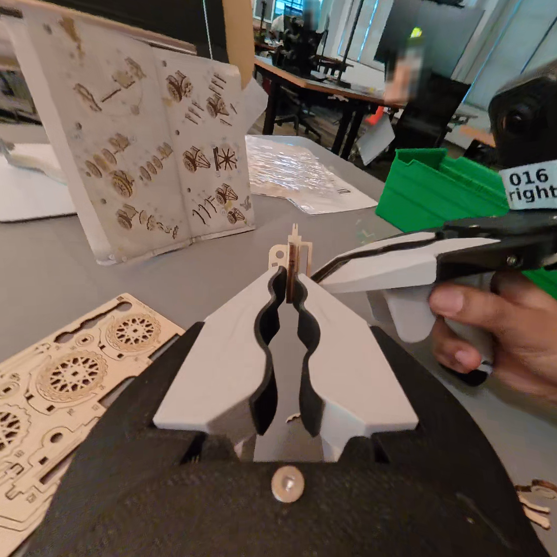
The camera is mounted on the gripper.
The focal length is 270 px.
From this vantage point, how far off is the laser-cut wooden sheet at (54, 377)?
Answer:
Maybe 17.2 centimetres.
Find the distance between the plastic bag at (295, 171) and the camera.
Answer:
That's 54.4 centimetres.
In the actual world, the instruction booklet at (164, 147) is how far from the grey table at (178, 281)?
Answer:
Roughly 12.1 centimetres in a straight line.
Need the farther of the small wooden assembly at (291, 257) and the grey table at (178, 281) from the camera.
Answer:
the grey table
Where along the depth axis is the green bin at (436, 189), counting from the camera?
Answer:
It's roughly 39.3 centimetres from the lens.
How far from the camera would you say the spot at pixel (422, 398) is?
Answer:
I'd estimate 6.6 centimetres.
How far back from the lens is the instruction booklet at (164, 147)?
Answer:
About 26.2 centimetres.
Which is nearer to the camera, would you say: the spot at pixel (491, 522) or the spot at pixel (462, 224)?
Answer:
Pretty sure it's the spot at pixel (491, 522).
